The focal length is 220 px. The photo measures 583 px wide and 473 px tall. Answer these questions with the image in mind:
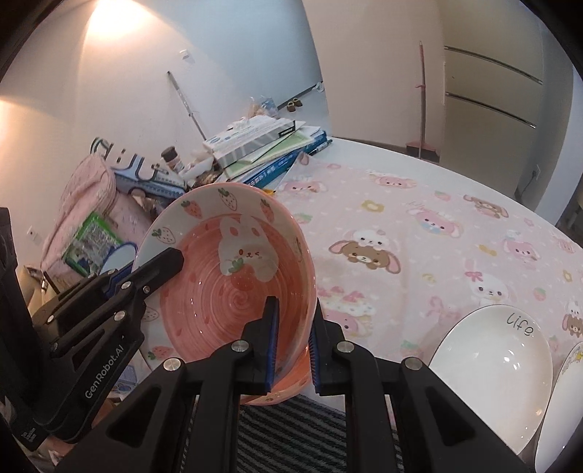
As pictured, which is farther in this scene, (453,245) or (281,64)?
(281,64)

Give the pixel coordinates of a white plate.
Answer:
[492, 368]

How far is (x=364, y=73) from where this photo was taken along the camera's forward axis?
3.853ft

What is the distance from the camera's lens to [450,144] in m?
0.860

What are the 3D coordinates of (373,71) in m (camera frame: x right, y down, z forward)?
(0.569, -1.203, 1.118)

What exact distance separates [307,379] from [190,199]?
0.152 m

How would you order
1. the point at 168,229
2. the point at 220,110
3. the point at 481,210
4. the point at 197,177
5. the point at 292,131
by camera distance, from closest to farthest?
the point at 168,229, the point at 481,210, the point at 197,177, the point at 292,131, the point at 220,110

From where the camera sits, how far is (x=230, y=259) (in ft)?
0.515

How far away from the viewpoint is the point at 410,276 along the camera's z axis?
0.249 m

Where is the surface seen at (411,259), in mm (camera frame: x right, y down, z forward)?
(156, 19, 261)

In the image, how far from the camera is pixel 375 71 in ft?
3.641

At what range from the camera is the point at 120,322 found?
0.076 metres

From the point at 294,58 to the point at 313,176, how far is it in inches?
134.90

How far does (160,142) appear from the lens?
5.425 ft

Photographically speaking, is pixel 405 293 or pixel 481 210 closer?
pixel 405 293

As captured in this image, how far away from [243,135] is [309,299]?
444 millimetres

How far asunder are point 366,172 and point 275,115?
2589mm

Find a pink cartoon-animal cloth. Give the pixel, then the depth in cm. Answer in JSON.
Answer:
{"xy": [401, 218], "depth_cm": 30.5}

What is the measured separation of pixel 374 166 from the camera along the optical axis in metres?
0.393
